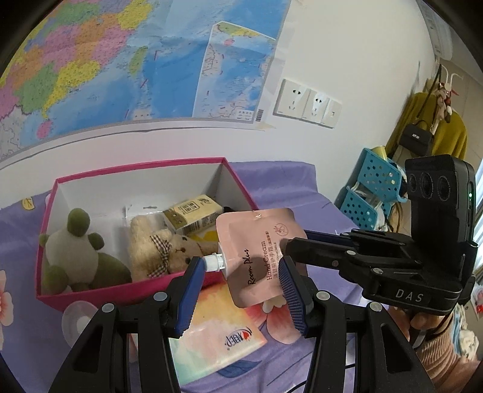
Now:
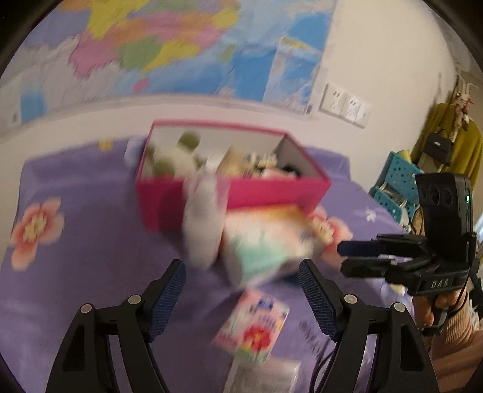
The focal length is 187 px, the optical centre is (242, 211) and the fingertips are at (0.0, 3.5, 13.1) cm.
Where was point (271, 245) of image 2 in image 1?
[189, 358]
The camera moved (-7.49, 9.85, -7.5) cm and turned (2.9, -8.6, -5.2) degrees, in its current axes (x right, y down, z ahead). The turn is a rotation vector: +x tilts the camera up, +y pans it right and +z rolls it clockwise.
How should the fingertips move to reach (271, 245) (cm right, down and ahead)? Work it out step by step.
Same point in image 1: (189, 358)
Lens distortion: too large to triangulate
Estimated depth ≈ 19.8 cm
Right of the camera = (x - centre x) · depth / focal length = (271 - 242) · 19.8 / 187 = 3.1 cm
Down from the camera = (y - centre y) · depth / focal length = (245 - 211) · 19.8 / 187 = 3.6 cm
Offset = (right, down, depth) - fingertips = (3.1, 3.6, 19.8) - (0.0, 3.5, 13.1) = (3.1, 0.1, 6.7) cm
Between the fingers? no
